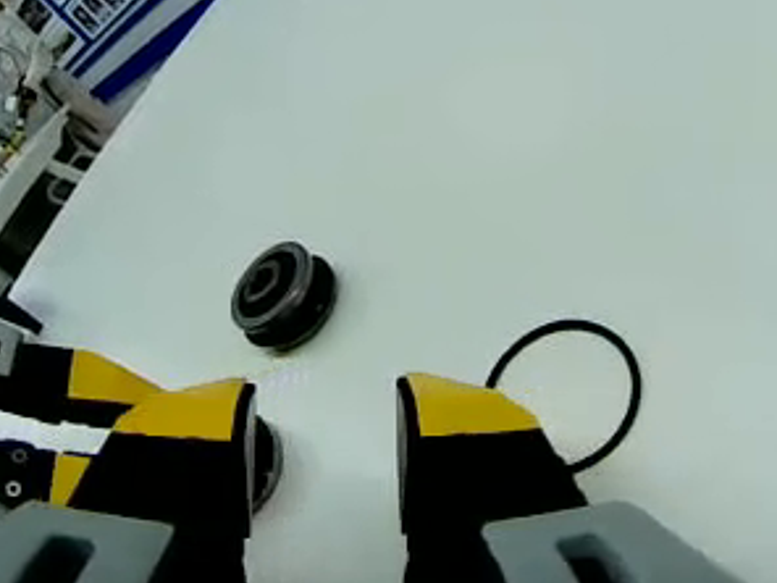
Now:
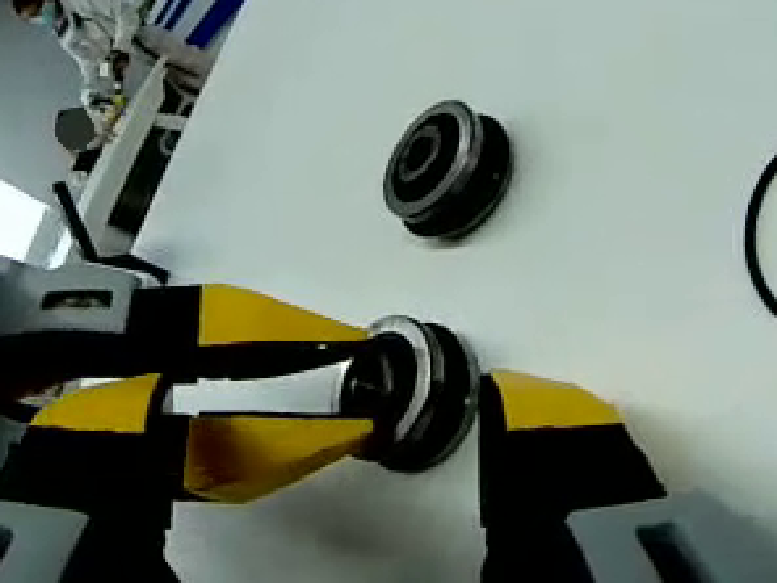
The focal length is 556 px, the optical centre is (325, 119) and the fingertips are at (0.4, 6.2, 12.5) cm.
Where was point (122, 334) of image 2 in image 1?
[5, 377]
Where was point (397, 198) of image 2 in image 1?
[240, 312]
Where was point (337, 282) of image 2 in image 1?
[183, 367]
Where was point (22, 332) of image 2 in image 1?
out of view
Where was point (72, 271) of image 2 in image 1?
out of view
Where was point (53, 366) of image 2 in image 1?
out of view
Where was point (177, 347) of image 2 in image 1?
[49, 395]
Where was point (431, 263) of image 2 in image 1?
[261, 368]
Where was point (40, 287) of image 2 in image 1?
out of view
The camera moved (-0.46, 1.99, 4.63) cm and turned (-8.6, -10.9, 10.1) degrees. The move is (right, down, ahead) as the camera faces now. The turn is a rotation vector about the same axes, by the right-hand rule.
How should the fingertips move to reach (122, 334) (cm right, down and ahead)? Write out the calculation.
In image 1: (5, 377)
Lens distortion: too large to triangulate
Depth by eye ~ 14.1 cm
Right of the camera ~ -5.7 cm
Down from the camera ~ 6.1 cm
From the fingertips = (right, down, depth) - fingertips = (-5.7, 6.1, 14.1) - (0.4, 6.2, 12.5) = (-6.1, -0.1, 1.6) cm
Is that point where the fingertips would close? no
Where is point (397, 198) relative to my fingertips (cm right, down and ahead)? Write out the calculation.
In image 1: (240, 312)
Lens distortion: too large to triangulate
Depth by eye ~ 17.7 cm
Right of the camera = (x - centre x) * depth / focal length = (397 - 325) * 17.7 / 556 = 2.3 cm
Down from the camera = (y - centre y) * depth / focal length = (198 - 119) * 17.7 / 556 = 2.5 cm
From the fingertips = (right, down, depth) - fingertips = (2.3, 2.5, 17.7) - (0.4, 6.2, 12.5) = (1.9, -3.7, 5.2) cm
Is that point where the fingertips would close? no
